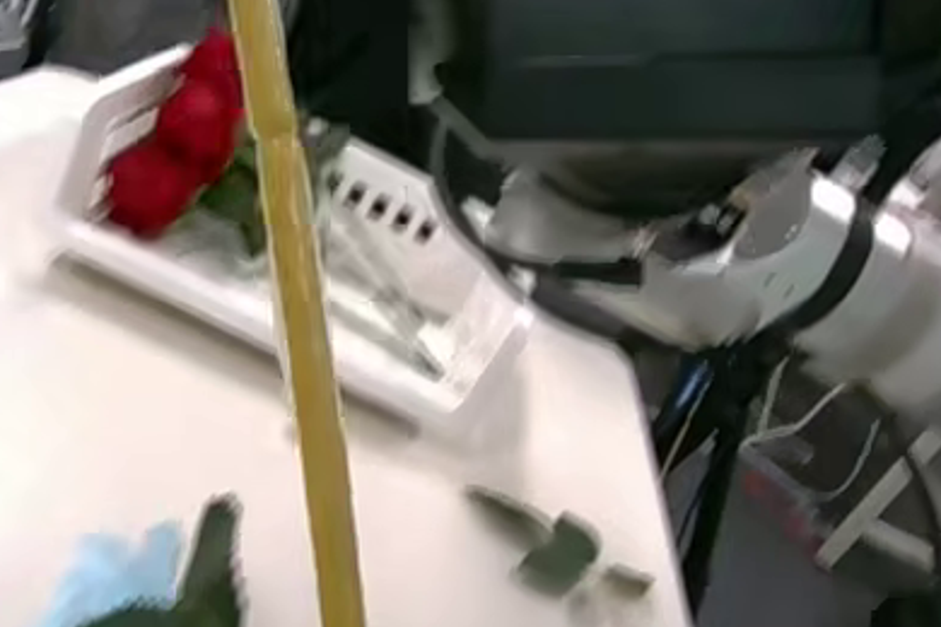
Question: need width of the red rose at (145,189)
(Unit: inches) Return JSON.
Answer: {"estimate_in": 2.6}

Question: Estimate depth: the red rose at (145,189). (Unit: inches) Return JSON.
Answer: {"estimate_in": 29.0}

